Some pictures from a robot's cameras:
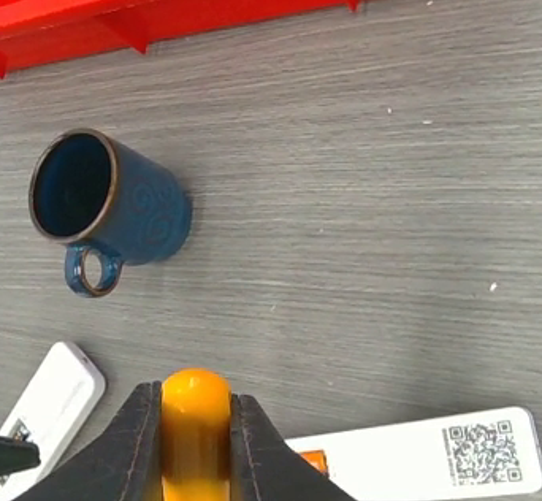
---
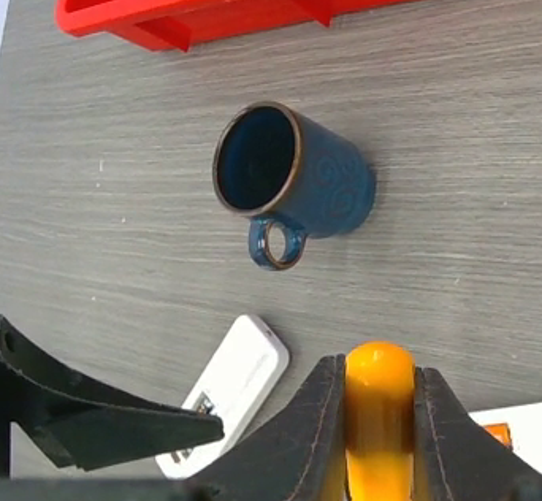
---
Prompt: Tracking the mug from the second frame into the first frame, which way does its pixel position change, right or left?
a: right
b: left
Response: b

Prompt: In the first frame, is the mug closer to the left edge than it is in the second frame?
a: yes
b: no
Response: a

